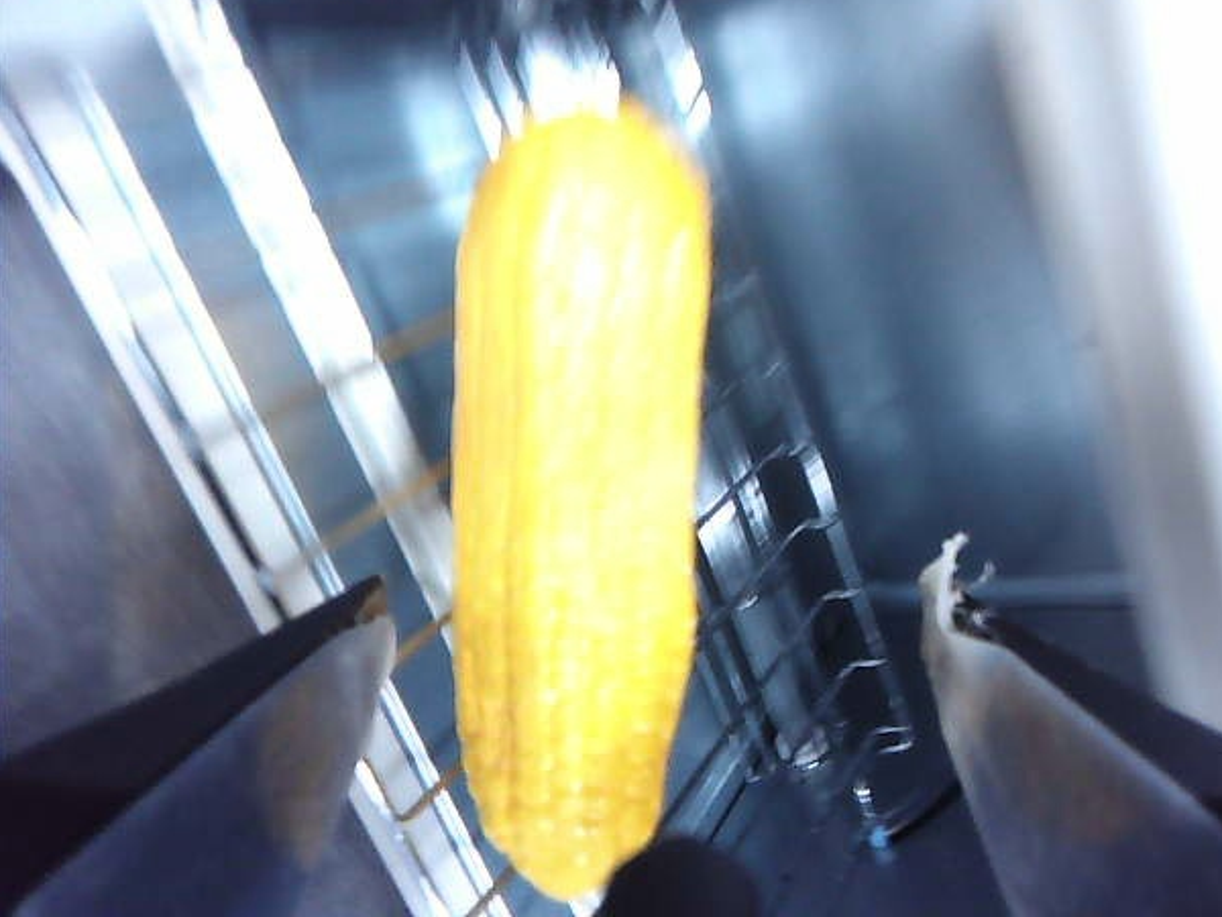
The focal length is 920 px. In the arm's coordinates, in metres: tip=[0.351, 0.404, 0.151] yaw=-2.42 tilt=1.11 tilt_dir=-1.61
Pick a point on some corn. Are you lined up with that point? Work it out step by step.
Corn: at (581, 492)
Where the gripper would land if lowered straight down: (490, 619)
Offset right in the image: about 0.004 m
Offset up in the image: about 0.020 m
Image right, in the arm's axes = (cos(yaw), sin(yaw)) = (cos(-2.42), sin(-2.42)) = (-0.751, -0.661)
Image up, in the arm's axes = (-sin(yaw), cos(yaw)) = (0.661, -0.751)
Move = offset right * image right + offset up * image up = 0.004 * (-0.751, -0.661) + 0.020 * (0.661, -0.751) = (0.010, -0.018) m
Target = tip + move = (0.351, 0.404) + (0.010, -0.018) = (0.361, 0.386) m
Length of the move = sqrt(0.010^2 + (-0.018)^2) = 0.021 m
Lined up (within 0.02 m)? 0.021 >= 0.02, so no
